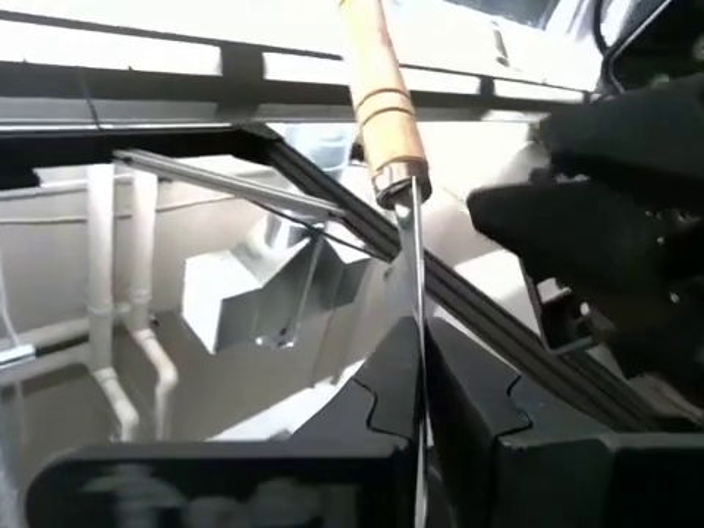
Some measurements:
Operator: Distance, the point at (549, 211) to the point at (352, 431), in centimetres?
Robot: 9.8 centimetres
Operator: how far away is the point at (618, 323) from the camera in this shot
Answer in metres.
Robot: 0.148 metres
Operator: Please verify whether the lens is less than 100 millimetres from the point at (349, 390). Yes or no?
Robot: yes
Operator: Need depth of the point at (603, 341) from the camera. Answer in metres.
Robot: 0.180 metres
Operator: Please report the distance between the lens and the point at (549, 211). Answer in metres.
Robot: 0.133 metres
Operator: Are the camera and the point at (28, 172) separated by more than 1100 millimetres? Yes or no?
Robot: no
